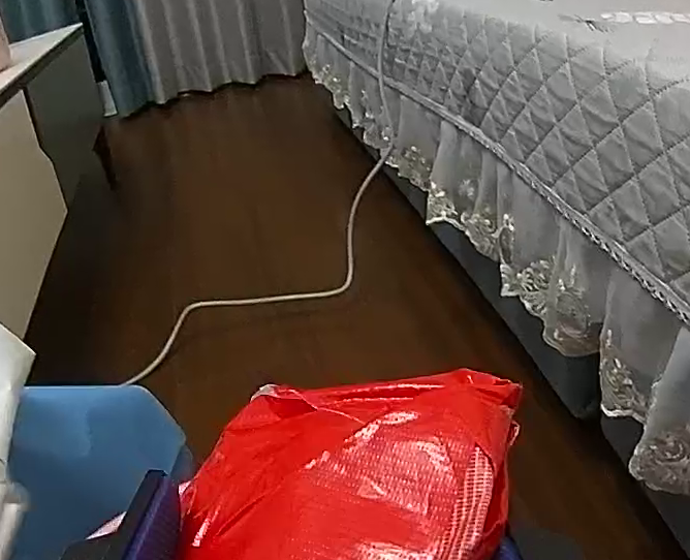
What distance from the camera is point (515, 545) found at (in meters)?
0.089

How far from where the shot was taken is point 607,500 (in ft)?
1.809

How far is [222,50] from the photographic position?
6.695ft

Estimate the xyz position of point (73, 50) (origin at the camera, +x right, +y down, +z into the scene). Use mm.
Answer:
(-533, -469, 1129)

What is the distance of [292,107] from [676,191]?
153.7 cm

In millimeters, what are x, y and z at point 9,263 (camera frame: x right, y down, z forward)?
(-362, -23, 622)

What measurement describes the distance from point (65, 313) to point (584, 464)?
80.8 centimetres

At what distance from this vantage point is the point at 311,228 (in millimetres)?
1108

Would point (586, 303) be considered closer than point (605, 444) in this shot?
Yes

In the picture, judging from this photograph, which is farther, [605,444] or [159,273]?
[159,273]

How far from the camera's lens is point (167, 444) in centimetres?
46.2

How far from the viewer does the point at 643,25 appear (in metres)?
0.452

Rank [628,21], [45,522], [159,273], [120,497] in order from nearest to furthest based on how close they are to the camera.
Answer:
[45,522], [120,497], [628,21], [159,273]

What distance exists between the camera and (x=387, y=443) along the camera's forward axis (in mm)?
103

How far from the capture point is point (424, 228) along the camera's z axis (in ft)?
3.474

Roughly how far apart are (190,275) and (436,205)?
463mm

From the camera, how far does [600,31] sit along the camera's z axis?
0.441m

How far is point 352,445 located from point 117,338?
0.857m

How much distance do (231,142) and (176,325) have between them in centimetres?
82.0

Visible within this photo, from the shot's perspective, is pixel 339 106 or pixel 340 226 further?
pixel 339 106

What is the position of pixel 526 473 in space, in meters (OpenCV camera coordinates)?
(0.183, 0.191, 0.597)

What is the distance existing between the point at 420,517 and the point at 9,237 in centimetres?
67.0

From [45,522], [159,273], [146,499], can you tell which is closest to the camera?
[146,499]
